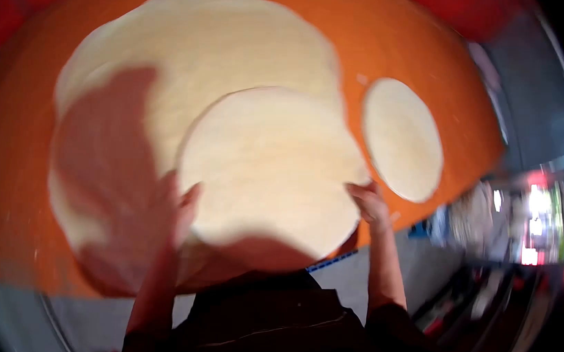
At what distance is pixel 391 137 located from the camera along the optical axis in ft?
1.77

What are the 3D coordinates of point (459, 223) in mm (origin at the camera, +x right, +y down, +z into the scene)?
(1336, 365, 1133)

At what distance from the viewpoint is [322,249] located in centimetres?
42.5

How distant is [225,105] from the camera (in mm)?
412

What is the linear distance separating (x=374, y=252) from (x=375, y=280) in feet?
0.20

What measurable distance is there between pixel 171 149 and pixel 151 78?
0.19m

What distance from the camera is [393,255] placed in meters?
0.36

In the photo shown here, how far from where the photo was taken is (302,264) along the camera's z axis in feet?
1.34

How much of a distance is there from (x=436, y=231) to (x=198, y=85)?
73.16 inches

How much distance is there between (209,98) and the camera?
0.40m

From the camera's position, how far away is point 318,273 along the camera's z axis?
4.335ft

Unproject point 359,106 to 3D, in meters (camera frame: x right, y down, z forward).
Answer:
(0.211, -0.184, 0.521)

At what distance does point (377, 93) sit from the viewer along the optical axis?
544 millimetres

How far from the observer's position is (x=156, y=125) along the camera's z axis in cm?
36.2

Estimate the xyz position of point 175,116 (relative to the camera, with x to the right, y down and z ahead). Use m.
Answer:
(-0.214, -0.120, 0.377)
